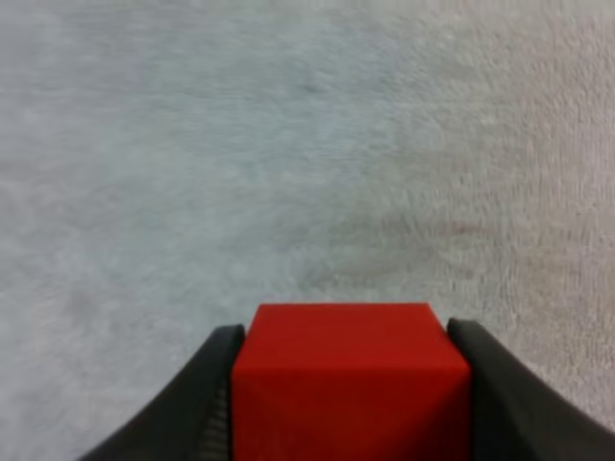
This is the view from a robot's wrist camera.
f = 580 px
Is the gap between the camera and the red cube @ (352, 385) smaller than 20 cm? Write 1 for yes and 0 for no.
1

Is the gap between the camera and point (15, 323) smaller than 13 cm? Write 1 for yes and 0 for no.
0

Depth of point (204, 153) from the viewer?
30.7 cm

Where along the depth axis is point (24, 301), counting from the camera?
30.5 cm

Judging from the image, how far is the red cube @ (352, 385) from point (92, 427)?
23.7 cm

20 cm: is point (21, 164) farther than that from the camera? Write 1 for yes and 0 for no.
1

